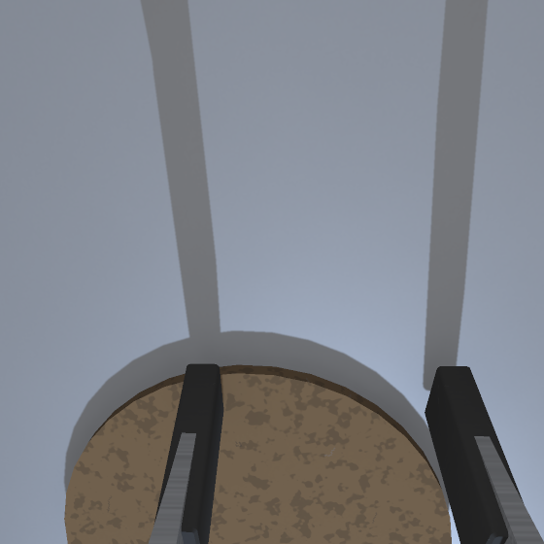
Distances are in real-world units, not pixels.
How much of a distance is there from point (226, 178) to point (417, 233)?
4.2cm

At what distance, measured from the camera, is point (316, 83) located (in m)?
0.097

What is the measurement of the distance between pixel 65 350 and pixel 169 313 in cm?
2.8

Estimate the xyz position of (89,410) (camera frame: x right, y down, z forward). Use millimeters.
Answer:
(-45, 34, 124)

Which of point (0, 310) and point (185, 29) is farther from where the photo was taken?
point (0, 310)

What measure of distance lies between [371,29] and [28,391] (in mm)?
113

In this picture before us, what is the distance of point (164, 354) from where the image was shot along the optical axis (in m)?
0.118

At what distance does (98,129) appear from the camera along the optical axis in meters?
0.103

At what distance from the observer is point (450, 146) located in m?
0.099

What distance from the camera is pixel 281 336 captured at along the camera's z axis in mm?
114

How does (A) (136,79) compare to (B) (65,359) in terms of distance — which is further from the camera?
(B) (65,359)

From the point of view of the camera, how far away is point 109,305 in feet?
0.376

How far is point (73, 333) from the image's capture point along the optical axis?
118mm

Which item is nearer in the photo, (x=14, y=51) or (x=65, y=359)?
(x=14, y=51)

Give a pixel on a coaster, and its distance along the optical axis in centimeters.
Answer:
(269, 467), 12.1 centimeters

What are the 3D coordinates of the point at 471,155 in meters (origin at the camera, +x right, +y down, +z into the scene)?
(0.040, -0.023, 0.099)

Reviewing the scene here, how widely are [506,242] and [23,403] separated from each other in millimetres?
120

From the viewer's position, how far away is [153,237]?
10.9cm
